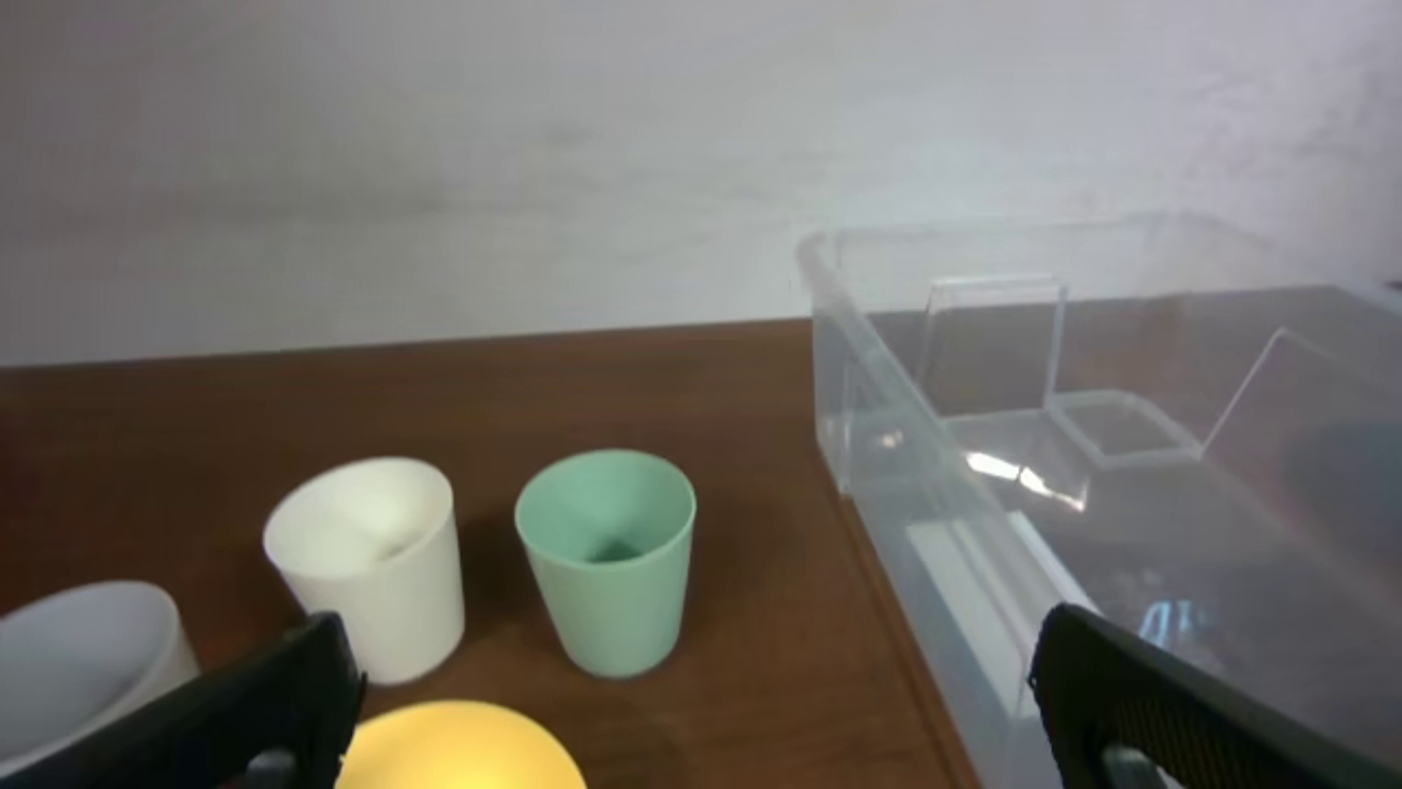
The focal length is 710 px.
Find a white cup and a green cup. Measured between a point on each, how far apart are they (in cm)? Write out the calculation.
White cup: pixel (362, 529), depth ≈ 34.9 cm
Green cup: pixel (605, 507), depth ≈ 35.3 cm
Offset in the image plane ≈ 12.0 cm
Depth offset = 35.3 - 34.9 = 0.4 cm
Total distance = sqrt(offset in the image plane^2 + depth offset^2) = sqrt(12.0^2 + 0.4^2) = 12.0 cm
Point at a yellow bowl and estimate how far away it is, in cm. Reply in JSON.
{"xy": [445, 744], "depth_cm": 27.0}
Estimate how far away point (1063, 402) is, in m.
0.511
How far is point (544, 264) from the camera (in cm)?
61.5
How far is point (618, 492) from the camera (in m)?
0.349
